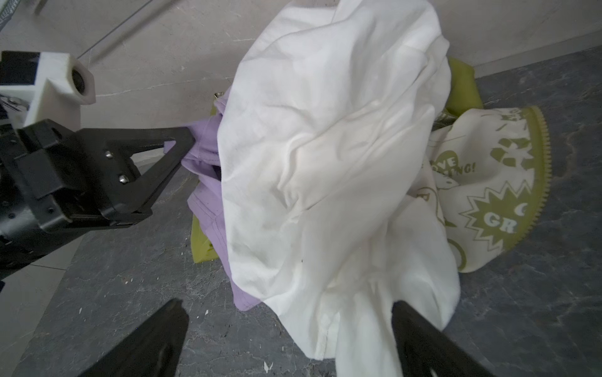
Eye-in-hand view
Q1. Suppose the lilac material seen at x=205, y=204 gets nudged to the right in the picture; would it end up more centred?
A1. yes

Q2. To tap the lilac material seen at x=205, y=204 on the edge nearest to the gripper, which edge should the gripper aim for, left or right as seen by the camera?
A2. right

